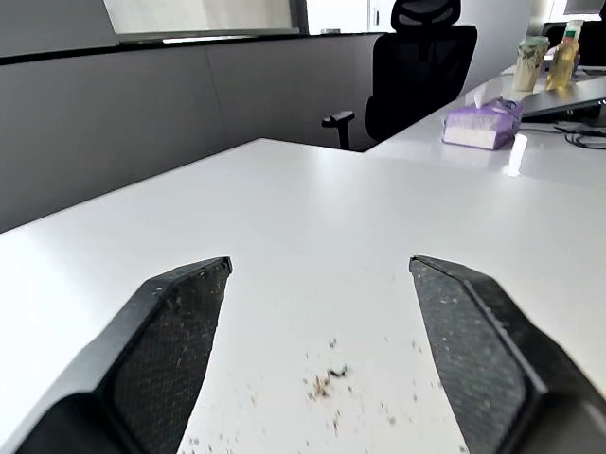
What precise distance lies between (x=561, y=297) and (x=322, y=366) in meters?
0.194

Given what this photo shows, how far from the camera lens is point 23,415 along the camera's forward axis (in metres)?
0.178

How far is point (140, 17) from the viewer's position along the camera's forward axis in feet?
3.300

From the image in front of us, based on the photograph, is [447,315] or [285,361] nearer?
[447,315]

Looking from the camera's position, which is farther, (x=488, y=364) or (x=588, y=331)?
(x=588, y=331)

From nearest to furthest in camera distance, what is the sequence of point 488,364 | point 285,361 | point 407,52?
point 488,364 < point 285,361 < point 407,52

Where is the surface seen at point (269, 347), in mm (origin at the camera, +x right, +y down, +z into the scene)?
(-32, 74, 207)

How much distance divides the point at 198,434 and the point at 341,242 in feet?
0.672

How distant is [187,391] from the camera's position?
71mm

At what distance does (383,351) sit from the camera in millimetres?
198

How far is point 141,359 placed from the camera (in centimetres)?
5.7

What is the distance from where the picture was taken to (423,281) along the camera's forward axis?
0.090m

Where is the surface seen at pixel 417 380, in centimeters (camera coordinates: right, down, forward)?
(6.4, 8.4, 18.0)

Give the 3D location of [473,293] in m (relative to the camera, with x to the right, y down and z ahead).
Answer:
(0.036, 0.011, 0.066)

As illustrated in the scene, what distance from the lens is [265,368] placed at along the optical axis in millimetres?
194

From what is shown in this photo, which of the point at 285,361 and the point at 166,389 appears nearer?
the point at 166,389

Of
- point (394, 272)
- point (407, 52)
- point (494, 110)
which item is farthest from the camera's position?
point (407, 52)

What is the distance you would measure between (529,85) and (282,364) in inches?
46.33

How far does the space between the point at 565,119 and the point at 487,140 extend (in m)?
0.289

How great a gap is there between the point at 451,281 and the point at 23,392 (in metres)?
0.277

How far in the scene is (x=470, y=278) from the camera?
0.070m

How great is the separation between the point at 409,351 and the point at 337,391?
0.186ft

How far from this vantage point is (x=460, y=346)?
68 millimetres
